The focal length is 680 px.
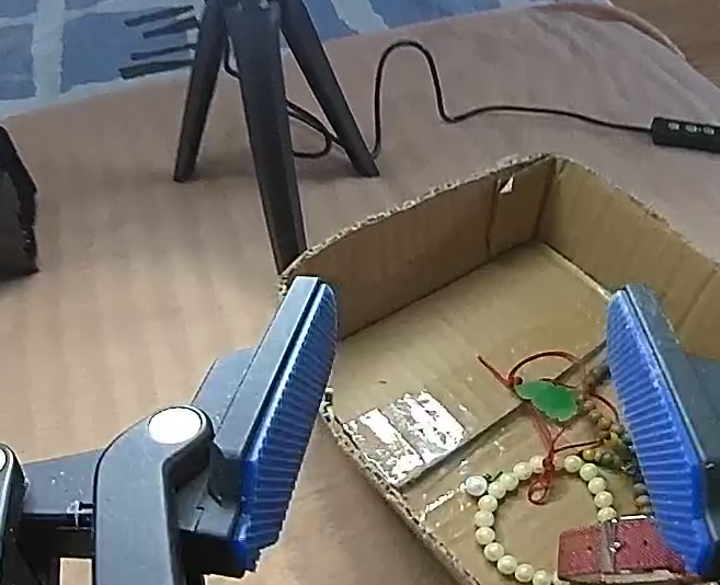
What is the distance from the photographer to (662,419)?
83mm

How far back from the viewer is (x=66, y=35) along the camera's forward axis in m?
0.55

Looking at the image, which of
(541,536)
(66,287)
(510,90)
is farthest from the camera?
(510,90)

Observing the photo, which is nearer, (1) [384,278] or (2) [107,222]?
(1) [384,278]

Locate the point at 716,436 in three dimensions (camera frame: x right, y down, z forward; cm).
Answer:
(4.3, 2.0, 7.5)

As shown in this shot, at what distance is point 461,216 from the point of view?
324 millimetres

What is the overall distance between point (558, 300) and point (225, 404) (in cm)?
27.4

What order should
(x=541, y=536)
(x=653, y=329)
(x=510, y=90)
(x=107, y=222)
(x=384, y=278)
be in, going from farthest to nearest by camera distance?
(x=510, y=90), (x=107, y=222), (x=384, y=278), (x=541, y=536), (x=653, y=329)

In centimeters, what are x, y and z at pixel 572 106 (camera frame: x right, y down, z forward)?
(15.4, -13.2, 46.0)

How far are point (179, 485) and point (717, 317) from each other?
277 millimetres

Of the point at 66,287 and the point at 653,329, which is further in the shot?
the point at 66,287

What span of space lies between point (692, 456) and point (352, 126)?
0.33 m

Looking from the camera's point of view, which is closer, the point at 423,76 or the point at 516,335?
the point at 516,335

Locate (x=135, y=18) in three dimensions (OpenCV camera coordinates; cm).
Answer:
(-21.6, -24.1, 56.8)

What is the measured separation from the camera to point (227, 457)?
84 millimetres

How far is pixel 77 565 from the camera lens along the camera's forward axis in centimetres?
25.7

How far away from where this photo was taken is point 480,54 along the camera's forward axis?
49.9 centimetres

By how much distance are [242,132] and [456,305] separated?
19.7 centimetres

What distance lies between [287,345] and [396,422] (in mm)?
200

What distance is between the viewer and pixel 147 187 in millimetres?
407

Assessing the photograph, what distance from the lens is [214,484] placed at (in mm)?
83

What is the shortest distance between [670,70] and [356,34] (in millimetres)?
266

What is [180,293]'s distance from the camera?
35.5cm
